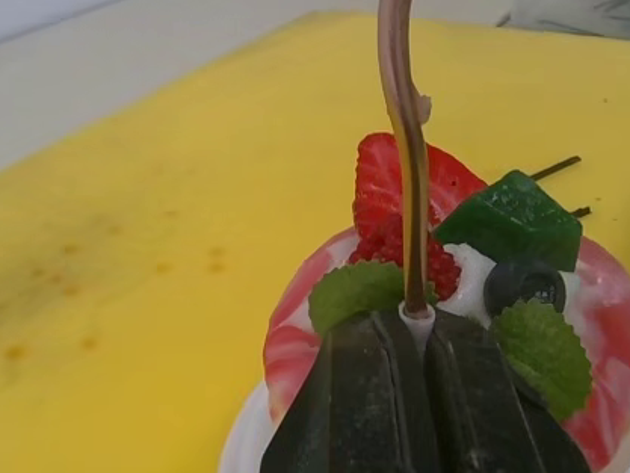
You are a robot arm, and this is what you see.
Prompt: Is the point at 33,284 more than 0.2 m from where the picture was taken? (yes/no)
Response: yes

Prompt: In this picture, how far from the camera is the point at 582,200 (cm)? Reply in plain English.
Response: Measured from the camera, the point at 582,200 is 26.1 cm away.

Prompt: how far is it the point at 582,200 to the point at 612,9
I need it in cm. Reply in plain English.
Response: Going straight from the point at 582,200 to the point at 612,9 covers 23.8 cm.

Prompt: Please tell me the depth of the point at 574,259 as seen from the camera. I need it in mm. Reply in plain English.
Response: The depth of the point at 574,259 is 112 mm.

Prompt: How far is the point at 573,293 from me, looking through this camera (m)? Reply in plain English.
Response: From where the picture was taken, the point at 573,293 is about 0.110 m away.

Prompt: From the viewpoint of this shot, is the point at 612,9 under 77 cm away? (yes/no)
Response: yes

